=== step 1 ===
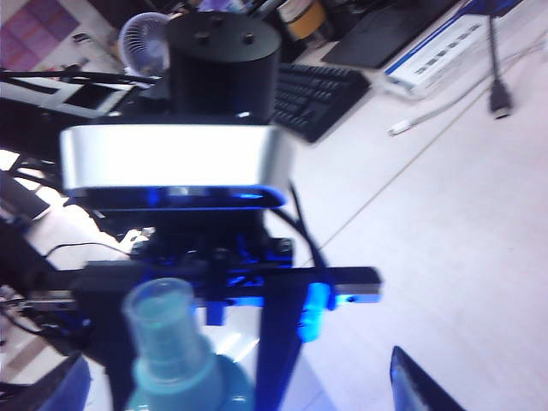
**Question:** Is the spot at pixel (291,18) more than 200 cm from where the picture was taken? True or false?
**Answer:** False

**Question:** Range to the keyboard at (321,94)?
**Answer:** 63.6 cm

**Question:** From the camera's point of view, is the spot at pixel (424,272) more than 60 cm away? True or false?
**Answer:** False

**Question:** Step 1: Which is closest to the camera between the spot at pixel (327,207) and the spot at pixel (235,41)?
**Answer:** The spot at pixel (235,41)

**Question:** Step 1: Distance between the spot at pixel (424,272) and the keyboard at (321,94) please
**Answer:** 38.7 cm

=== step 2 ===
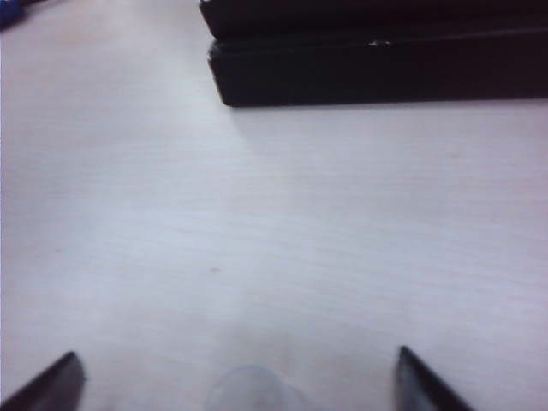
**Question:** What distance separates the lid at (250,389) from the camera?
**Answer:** 11.2 cm

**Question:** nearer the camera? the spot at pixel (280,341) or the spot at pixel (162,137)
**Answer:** The spot at pixel (280,341)

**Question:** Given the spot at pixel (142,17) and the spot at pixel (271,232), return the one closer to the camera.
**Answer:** The spot at pixel (271,232)

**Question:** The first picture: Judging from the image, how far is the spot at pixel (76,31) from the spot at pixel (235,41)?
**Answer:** 266.6 cm

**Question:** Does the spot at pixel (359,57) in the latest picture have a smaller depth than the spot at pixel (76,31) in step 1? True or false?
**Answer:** True

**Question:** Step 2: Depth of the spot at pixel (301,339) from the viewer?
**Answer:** 11.7 cm

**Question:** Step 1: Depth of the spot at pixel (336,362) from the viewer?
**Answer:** 33.0 cm

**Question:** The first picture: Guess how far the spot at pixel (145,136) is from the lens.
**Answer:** 11.3 cm

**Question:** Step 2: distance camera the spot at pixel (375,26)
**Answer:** 15.0 cm

